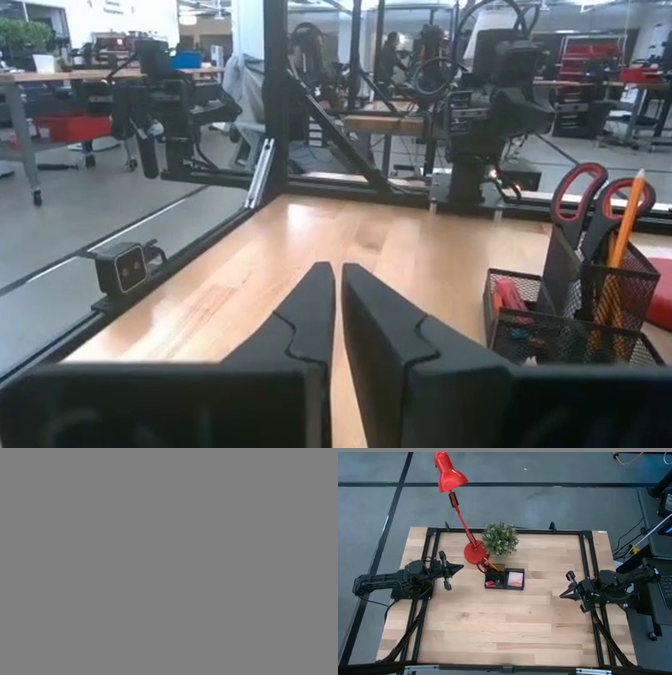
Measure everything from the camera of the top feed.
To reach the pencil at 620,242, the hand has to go right.
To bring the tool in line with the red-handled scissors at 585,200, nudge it right.
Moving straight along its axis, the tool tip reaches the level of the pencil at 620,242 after 22.6 cm.
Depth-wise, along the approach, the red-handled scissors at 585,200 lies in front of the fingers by 26.7 cm.
